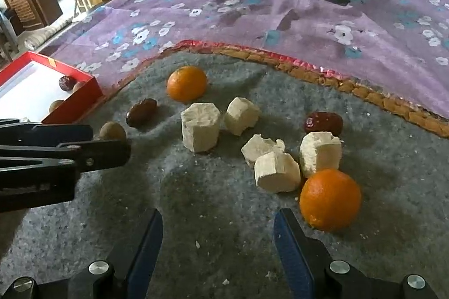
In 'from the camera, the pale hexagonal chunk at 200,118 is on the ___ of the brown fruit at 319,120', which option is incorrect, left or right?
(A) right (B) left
A
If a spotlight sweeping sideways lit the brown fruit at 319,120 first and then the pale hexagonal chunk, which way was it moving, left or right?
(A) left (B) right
A
